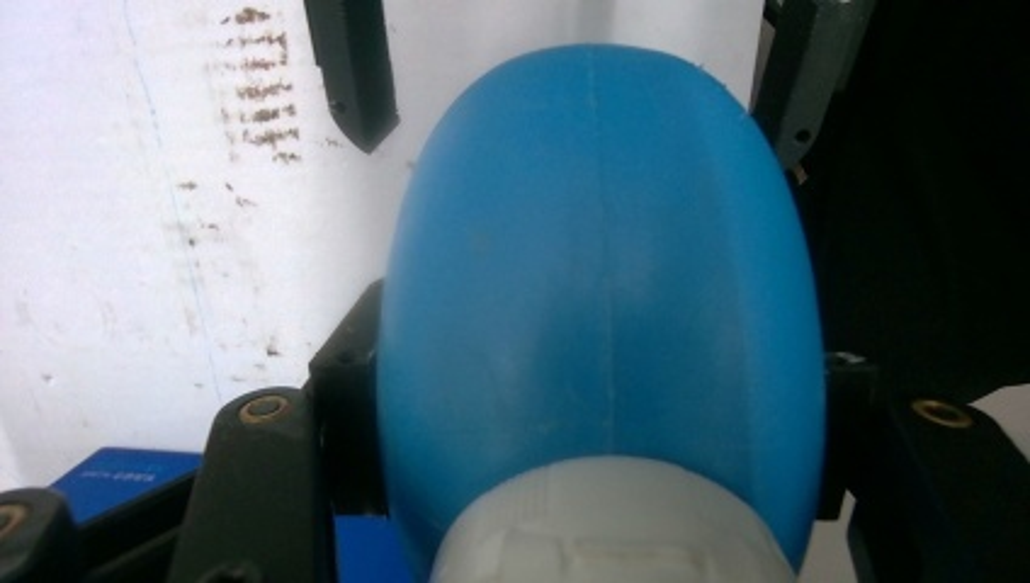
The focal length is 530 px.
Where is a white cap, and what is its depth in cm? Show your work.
Pixel: (596, 518)
Endpoints: (460, 519), (759, 519)
Apparent size = 759 - 460 = 299 px
Real size ≈ 3.2 cm
Depth = focal length * real size / apparent size = 530 * 3.2 / 299 = 5.7 cm
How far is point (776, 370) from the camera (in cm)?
6.5
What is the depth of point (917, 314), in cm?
37.2
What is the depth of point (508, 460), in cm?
6.4
